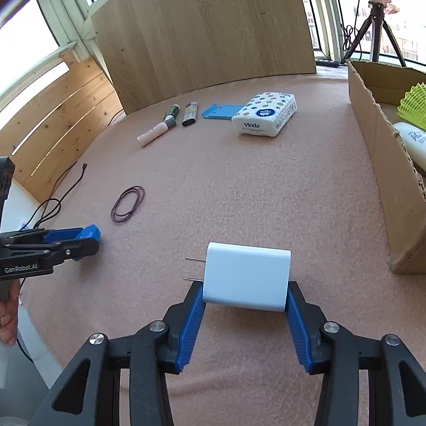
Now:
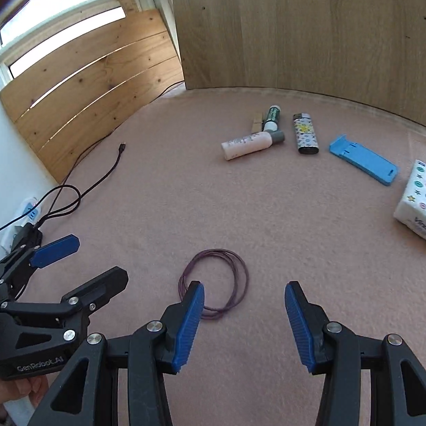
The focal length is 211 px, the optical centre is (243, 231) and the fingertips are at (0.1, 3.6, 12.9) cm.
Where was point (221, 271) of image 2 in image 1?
[131, 197]
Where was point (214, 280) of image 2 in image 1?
[127, 203]
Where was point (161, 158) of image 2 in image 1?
[108, 161]
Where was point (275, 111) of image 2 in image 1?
[174, 107]
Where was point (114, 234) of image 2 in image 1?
[81, 209]
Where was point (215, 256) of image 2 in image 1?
[130, 191]
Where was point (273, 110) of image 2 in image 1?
[173, 108]
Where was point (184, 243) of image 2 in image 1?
[116, 194]
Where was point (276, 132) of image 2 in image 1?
[169, 120]
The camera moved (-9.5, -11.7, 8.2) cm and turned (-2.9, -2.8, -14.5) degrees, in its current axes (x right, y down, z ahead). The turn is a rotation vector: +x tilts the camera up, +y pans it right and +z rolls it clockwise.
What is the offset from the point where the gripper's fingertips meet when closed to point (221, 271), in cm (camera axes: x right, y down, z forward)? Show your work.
Match in image 1: (131, 197)
Lens distortion: too large to triangulate
Estimated depth ~ 15.7 cm
Right of the camera = (x - centre x) * depth / focal length = (221 - 243) * 15.7 / 211 = -1.6 cm
Down from the camera = (y - centre y) * depth / focal length = (271 - 231) * 15.7 / 211 = 3.0 cm
Offset = (right, down, depth) - fingertips = (-1.6, 3.0, 15.7) - (0.1, 3.6, 12.9) = (-1.7, -0.6, 2.8) cm
If I closed now, would that point be between the fingertips? no
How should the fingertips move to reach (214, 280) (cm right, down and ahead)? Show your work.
Match in image 1: (127, 203)
Lens distortion: too large to triangulate
Estimated depth ~ 15.4 cm
Right of the camera = (x - centre x) * depth / focal length = (214 - 243) * 15.4 / 211 = -2.1 cm
Down from the camera = (y - centre y) * depth / focal length = (280 - 231) * 15.4 / 211 = 3.6 cm
Offset = (right, down, depth) - fingertips = (-2.1, 3.6, 15.4) - (0.1, 3.6, 12.9) = (-2.2, 0.0, 2.5) cm
If I closed now, would that point be between the fingertips? no
